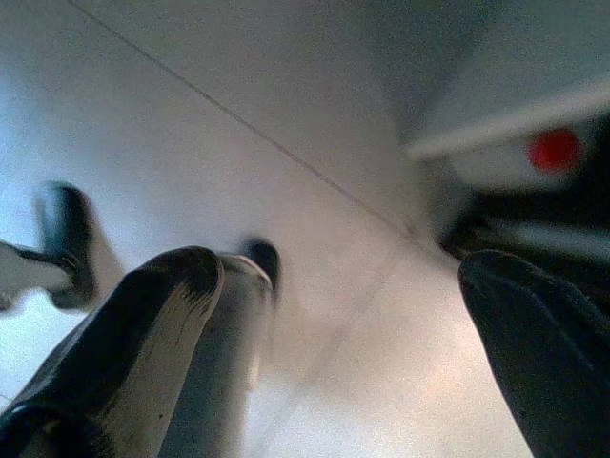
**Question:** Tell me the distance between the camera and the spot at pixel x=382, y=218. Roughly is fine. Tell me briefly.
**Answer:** I'd say 629 mm.

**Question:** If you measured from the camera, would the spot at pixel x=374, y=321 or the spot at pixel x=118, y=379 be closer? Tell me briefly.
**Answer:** Should be the spot at pixel x=118, y=379.

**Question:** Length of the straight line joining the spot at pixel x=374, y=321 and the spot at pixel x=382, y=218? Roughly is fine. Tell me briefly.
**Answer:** My estimate is 173 mm.

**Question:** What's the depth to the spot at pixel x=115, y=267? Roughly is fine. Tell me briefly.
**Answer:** I'd say 596 mm.

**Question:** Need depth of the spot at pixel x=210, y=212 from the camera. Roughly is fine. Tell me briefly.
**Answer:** About 598 mm.

